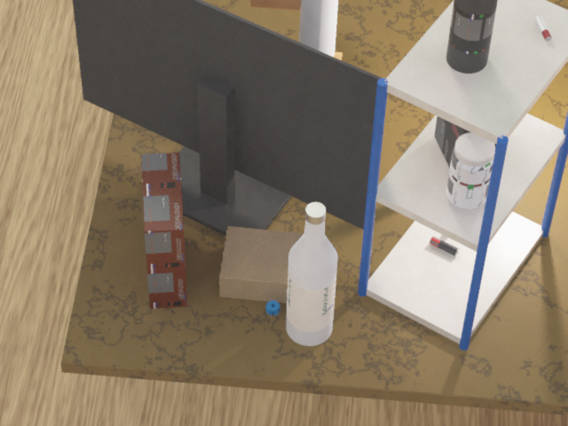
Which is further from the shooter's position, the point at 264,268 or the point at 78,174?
the point at 78,174

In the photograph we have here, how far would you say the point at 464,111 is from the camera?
88.70 inches

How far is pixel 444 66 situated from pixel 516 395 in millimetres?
573

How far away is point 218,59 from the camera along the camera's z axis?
255.6 centimetres

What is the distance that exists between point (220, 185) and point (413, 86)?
0.566 metres

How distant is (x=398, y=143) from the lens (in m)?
2.888

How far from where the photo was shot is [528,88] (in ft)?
7.494

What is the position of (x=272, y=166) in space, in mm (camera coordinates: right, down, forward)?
(-18, -78, 2676)

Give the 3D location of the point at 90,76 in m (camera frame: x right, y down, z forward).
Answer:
(-0.334, -0.235, 2.777)

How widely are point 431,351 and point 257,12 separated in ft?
2.739

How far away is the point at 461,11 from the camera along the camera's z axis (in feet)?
7.280

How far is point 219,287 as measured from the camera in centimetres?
264.3

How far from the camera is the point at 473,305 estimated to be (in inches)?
98.81

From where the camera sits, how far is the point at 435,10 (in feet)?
10.203

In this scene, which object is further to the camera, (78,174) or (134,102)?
(78,174)

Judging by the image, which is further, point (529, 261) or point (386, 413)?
point (386, 413)

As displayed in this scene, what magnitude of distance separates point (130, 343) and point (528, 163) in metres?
0.698
